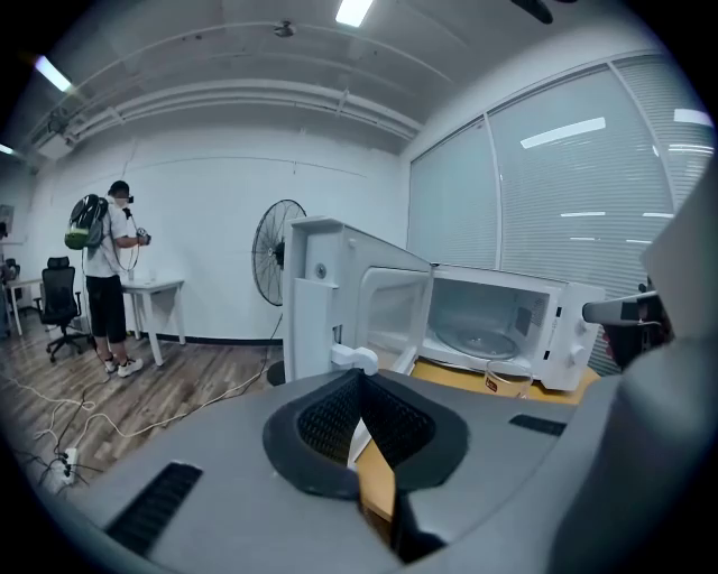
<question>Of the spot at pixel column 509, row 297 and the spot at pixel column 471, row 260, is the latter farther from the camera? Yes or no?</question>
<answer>Yes.</answer>
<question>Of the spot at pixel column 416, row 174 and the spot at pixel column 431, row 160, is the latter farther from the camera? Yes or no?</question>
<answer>No.</answer>
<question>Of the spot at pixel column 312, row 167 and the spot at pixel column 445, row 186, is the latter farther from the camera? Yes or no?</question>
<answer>No.</answer>
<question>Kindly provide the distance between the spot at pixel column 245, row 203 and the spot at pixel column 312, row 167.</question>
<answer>0.84 m.</answer>
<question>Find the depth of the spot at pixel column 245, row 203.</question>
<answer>1.47 m.</answer>
